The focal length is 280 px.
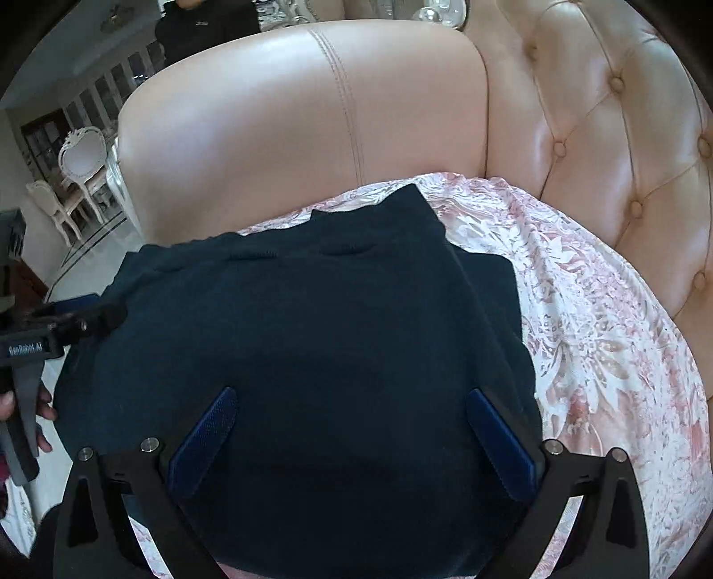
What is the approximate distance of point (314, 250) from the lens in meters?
0.166

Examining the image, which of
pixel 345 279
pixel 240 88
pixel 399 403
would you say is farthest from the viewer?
pixel 240 88

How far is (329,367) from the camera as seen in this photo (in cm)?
11.9

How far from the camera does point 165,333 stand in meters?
0.135

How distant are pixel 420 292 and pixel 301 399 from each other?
0.079m

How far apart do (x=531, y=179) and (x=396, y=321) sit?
0.338 m

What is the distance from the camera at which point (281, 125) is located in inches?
9.61

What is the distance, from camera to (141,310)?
147 mm

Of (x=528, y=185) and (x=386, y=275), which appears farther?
(x=528, y=185)

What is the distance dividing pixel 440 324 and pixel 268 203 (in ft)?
0.831

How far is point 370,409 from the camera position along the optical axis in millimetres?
108

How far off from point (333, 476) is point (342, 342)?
0.060 meters

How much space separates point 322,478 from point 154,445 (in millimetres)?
63

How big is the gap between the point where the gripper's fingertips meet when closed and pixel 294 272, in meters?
0.068

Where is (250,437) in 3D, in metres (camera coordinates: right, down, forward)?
(-0.043, 0.056, 0.102)

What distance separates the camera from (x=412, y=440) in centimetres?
10.0

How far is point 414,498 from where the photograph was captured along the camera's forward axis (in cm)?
8.5

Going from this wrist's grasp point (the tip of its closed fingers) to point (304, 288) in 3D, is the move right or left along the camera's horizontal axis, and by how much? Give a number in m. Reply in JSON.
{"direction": "left", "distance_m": 0.026}

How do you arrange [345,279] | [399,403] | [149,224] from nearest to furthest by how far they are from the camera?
[399,403] → [345,279] → [149,224]

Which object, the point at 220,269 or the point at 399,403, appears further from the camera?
the point at 220,269

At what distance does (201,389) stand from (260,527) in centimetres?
7.0

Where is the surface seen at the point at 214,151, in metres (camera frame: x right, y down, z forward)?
(-0.146, -0.163, 0.233)

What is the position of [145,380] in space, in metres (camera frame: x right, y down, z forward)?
(-0.115, 0.042, 0.119)

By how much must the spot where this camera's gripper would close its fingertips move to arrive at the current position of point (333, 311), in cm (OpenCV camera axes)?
(-1.0, -3.3, 0.7)

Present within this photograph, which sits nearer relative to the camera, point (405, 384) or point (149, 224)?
point (405, 384)

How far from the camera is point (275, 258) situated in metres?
0.161

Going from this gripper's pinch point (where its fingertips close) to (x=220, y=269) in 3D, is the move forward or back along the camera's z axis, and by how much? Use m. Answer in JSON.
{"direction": "forward", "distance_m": 0.031}
